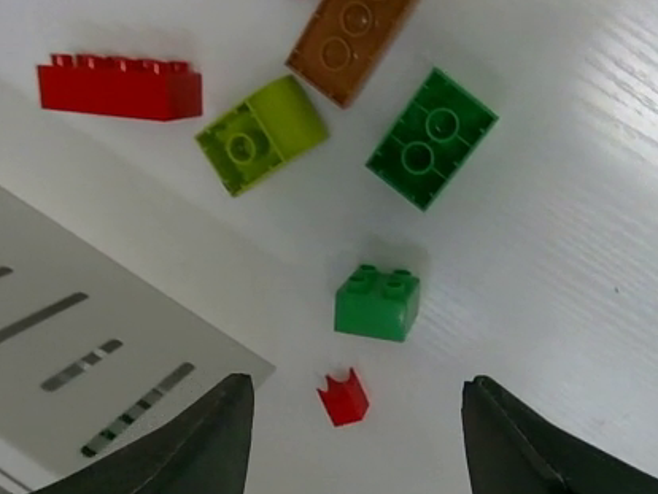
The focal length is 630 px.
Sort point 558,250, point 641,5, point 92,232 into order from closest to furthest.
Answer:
point 641,5
point 558,250
point 92,232

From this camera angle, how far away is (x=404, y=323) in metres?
0.264

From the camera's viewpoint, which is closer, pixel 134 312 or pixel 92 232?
pixel 134 312

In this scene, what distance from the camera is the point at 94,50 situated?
308 mm

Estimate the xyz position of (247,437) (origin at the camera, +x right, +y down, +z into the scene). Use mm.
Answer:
(-19, 43, 141)

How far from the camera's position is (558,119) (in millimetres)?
250

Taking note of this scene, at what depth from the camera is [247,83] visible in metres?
0.289

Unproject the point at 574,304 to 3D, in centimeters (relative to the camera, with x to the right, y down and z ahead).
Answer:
(10.8, 2.5, 26.8)

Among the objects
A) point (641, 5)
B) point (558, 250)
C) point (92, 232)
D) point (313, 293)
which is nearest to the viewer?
point (641, 5)

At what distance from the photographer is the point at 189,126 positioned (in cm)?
30.3

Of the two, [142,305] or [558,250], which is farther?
[142,305]

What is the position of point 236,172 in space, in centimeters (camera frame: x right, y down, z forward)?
(-4.1, -3.3, 28.3)

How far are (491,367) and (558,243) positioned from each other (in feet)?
0.220

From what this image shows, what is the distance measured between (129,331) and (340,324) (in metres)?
0.102

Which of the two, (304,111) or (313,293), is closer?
(304,111)

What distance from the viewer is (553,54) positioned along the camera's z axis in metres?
0.244

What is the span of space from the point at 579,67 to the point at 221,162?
0.502ft

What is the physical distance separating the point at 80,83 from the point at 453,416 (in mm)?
229

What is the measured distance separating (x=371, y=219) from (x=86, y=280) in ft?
0.474

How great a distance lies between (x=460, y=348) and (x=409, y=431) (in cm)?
5.5

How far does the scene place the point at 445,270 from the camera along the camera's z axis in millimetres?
282

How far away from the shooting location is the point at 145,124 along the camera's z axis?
31.0cm

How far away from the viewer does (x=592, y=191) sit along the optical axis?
0.253 m
